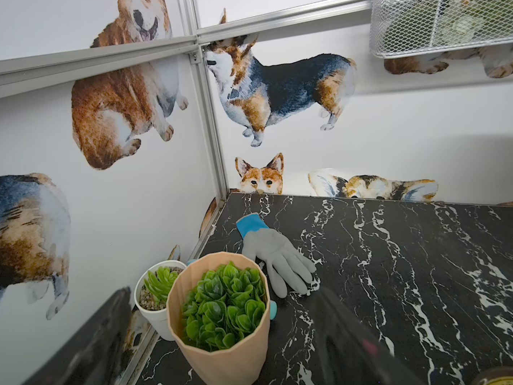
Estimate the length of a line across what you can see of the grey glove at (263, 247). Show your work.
Actual size ≈ 21.8 cm
Edges: (237, 221), (307, 292)
Size in the image = √((307 − 237)² + (292 − 221)²) = 100 px
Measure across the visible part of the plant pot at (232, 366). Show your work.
Actual size ≈ 12.4 cm
Edges: (168, 319), (269, 319)
Size in the image = 269 − 168 = 101 px
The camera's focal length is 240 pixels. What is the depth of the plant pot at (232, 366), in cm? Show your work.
Distance from the camera = focal length × actual size / size in the image = 240 × 12.4 / 101 = 29.5 cm
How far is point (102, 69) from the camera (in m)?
0.353
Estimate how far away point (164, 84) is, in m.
0.512
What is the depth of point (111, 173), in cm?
38.8
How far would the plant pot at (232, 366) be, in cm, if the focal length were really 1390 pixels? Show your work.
Distance from the camera = focal length × actual size / size in the image = 1390 × 12.4 / 101 = 170.7 cm
